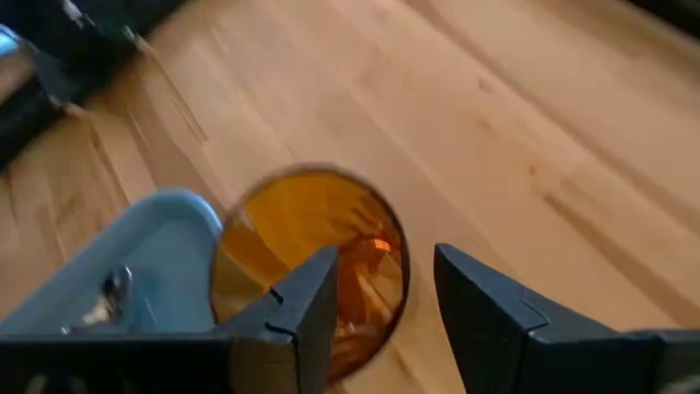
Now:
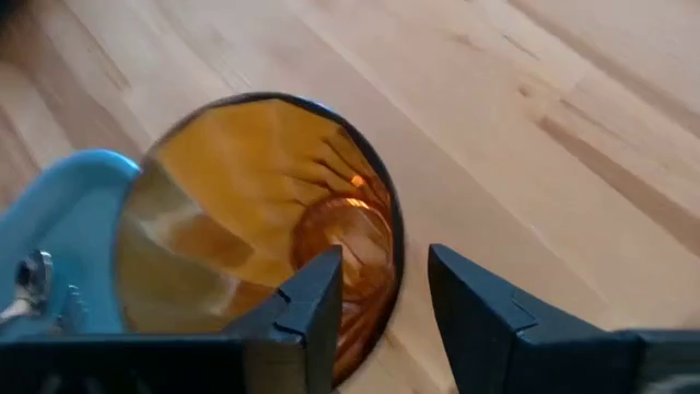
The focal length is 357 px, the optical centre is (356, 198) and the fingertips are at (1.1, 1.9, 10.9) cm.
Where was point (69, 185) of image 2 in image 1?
[151, 217]
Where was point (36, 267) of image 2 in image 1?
[119, 280]
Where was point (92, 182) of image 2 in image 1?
[169, 215]
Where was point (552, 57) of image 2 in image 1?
[557, 143]
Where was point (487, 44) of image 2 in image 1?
[503, 129]
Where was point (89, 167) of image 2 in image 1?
[169, 204]
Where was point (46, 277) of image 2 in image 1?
[126, 289]
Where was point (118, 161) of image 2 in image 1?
[195, 201]
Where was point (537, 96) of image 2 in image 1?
[543, 175]
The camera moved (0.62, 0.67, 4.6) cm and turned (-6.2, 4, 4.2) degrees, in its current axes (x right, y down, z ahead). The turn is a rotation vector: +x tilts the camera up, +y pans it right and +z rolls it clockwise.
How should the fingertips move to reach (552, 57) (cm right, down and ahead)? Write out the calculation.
In image 1: (557, 143)
Lens distortion: small
Corrected for the turn = (557, 143) rotated by (6.2, -4, -4.2) degrees = (524, 92)
Disparity in y = 92 − 57 = 35 px
Pixels from centre = 92 − 198 = -106 px
Depth = (focal length × move down − pixels from centre × move ahead) ÷ disparity = (357 × 0.67 − (-106) × 4.6) ÷ 35 = (239.19 − (-487.6)) ÷ 35 = 726.79 ÷ 35 = 20.8 cm
Right of the camera ≈ 11.6 cm
Down from the camera ≈ -8.3 cm
From the fingertips = (right, down, depth) − fingertips = (11.6, -8.3, 20.8) − (1.1, 1.9, 10.9) = (10.5, -10.2, 9.9) cm
Between the fingers? no
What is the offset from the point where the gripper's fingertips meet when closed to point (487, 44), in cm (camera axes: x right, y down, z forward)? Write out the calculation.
In image 1: (503, 129)
Lens distortion: small
Corrected for the turn = (503, 129) rotated by (6.2, -4, -4.2) degrees = (472, 80)
Disparity in y = 80 − 44 = 36 px
Pixels from centre = 80 − 198 = -118 px
Depth = (focal length × move down − pixels from centre × move ahead) ÷ disparity = (357 × 0.67 − (-118) × 4.6) ÷ 36 = (239.19 − (-542.8)) ÷ 36 = 781.99 ÷ 36 = 21.7 cm
Right of the camera = (x − centre x) × depth ÷ focal length = (487 − 356) × 21.7 ÷ 357 = 8.0 cm
Down from the camera = (y − centre y) × depth ÷ focal length = (44 − 198) × 21.7 ÷ 357 = -9.4 cm
From the fingertips = (right, down, depth) − fingertips = (8.0, -9.4, 21.7) − (1.1, 1.9, 10.9) = (6.9, -11.3, 10.8) cm
Between the fingers? no
